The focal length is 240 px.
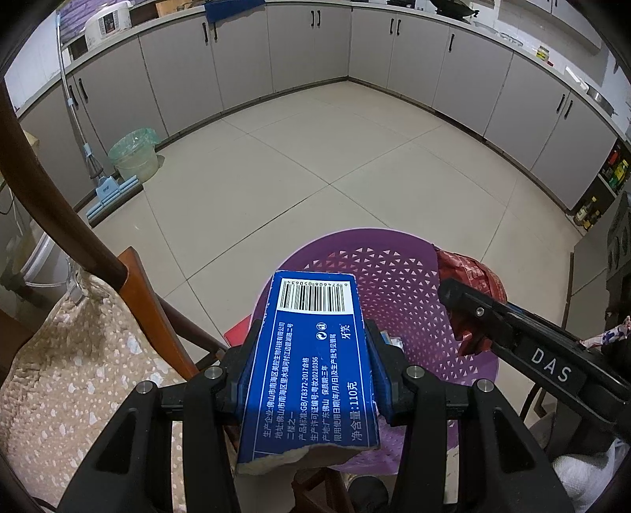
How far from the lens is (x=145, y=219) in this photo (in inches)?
30.77

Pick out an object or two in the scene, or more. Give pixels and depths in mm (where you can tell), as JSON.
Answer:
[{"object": "beige patterned cushion", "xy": [79, 375]}, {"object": "wooden chair", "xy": [130, 272], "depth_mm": 189}, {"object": "lined bin", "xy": [134, 156], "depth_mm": 787}, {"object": "red wrapper", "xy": [469, 272], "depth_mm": 133}, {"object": "blue cardboard box", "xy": [312, 363], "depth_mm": 87}, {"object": "purple perforated basket", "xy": [394, 276], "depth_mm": 263}]

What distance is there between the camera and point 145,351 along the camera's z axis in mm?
139

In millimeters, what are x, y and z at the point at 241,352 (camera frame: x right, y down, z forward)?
(-29, 35, 88)

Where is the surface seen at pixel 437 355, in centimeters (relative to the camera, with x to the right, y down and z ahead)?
(14.3, 10.9, 24.3)

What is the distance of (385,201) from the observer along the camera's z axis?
821 mm

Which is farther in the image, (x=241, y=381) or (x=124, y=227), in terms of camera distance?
(x=124, y=227)

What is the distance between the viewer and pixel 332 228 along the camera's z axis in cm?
75.2

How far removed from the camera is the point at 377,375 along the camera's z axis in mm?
80

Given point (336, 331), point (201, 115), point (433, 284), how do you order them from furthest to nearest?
point (201, 115), point (433, 284), point (336, 331)

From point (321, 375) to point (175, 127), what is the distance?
57.53 inches

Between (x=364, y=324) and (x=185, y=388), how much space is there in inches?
3.24

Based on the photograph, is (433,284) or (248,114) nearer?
(433,284)

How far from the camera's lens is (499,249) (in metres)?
0.717

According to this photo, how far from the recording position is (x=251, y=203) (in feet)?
2.654

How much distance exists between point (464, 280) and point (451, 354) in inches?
5.13

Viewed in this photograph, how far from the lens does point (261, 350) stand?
0.294ft

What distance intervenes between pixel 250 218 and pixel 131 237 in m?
0.500
